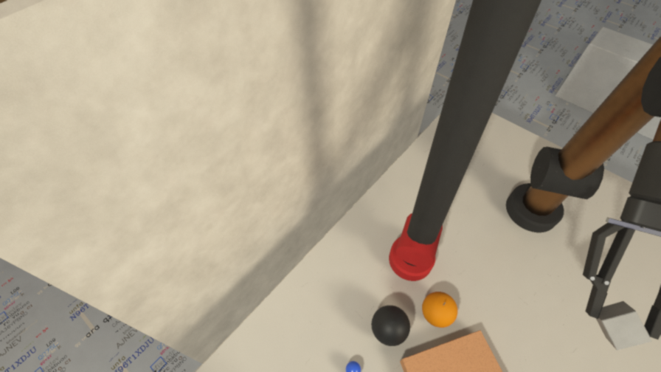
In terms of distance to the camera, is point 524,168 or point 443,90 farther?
point 443,90

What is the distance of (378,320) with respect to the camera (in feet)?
2.011

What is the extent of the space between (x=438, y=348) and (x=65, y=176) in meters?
0.583

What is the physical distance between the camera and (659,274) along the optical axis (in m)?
0.711

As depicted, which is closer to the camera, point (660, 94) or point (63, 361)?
point (660, 94)

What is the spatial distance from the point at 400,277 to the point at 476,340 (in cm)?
16.7

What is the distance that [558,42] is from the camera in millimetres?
2183

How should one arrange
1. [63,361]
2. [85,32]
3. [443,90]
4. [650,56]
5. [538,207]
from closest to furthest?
[85,32]
[650,56]
[538,207]
[63,361]
[443,90]

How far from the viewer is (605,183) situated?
832mm

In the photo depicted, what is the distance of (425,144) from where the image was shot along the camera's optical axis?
902mm

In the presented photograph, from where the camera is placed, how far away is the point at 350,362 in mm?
610

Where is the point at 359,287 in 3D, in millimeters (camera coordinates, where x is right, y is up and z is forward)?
(56, -195, 702)

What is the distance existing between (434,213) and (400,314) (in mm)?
197

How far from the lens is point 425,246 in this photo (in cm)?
61.0

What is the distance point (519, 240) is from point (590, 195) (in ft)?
0.523

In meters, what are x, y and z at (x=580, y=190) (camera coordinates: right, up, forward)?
(0.442, -0.008, 0.646)

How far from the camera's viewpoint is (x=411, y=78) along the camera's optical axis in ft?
2.936
